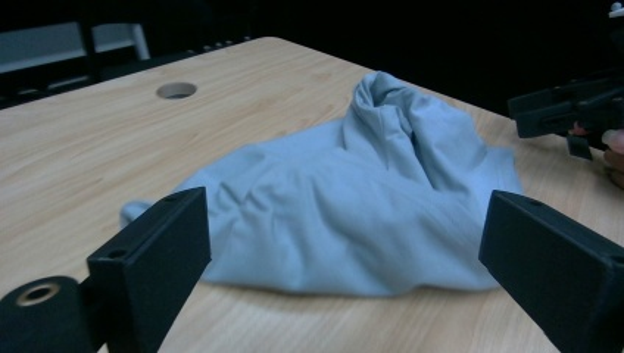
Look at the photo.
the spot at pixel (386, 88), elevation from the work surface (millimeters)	55
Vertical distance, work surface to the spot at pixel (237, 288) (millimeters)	0
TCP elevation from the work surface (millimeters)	109
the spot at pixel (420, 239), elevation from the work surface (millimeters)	42
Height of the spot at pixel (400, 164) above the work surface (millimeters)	25
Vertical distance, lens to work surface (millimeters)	187
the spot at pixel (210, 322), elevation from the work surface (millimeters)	0
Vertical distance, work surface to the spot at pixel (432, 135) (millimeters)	42
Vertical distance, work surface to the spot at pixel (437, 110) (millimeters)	49
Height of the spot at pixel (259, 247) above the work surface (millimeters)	26
